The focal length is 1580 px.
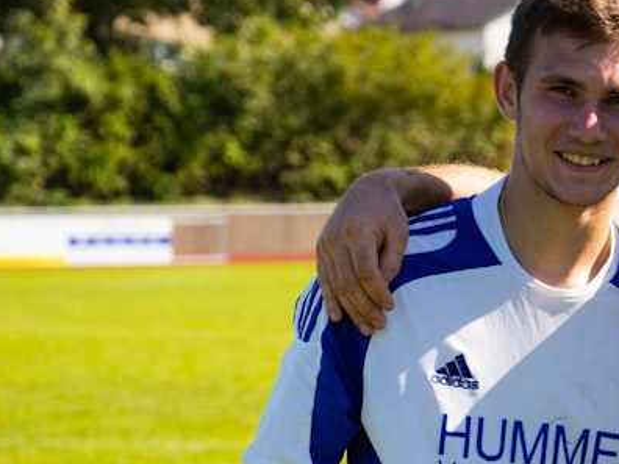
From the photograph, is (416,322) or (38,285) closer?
(416,322)

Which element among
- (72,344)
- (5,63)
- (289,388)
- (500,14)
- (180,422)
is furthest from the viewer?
(500,14)

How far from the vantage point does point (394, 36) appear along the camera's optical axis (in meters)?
43.9

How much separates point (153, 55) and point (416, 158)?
7.71m

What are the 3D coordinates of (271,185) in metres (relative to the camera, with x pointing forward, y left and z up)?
(42.69, 1.00, 1.24)

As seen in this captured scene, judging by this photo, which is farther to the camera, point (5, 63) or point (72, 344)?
point (5, 63)

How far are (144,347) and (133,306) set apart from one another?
5102 millimetres

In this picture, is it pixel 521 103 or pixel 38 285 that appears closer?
pixel 521 103

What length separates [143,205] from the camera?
126 feet

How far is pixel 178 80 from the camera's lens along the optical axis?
138 feet

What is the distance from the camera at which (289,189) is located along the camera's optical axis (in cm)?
4218

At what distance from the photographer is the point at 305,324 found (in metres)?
2.86

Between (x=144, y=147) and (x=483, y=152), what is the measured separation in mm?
9423

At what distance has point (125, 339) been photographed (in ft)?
60.7

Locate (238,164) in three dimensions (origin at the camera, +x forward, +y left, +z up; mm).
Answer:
(42030, 1828, 1739)

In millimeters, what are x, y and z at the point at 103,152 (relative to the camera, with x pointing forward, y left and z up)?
(40301, 5045, 1948)

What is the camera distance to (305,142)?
4225 cm

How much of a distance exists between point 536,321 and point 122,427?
995cm

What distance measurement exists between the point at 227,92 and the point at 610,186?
39.6 m

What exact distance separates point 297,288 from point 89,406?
488 inches

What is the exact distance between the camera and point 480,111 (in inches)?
1715

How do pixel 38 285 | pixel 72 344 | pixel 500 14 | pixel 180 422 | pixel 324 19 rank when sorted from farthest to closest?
pixel 500 14, pixel 324 19, pixel 38 285, pixel 72 344, pixel 180 422

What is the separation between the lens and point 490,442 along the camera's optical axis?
2743 mm
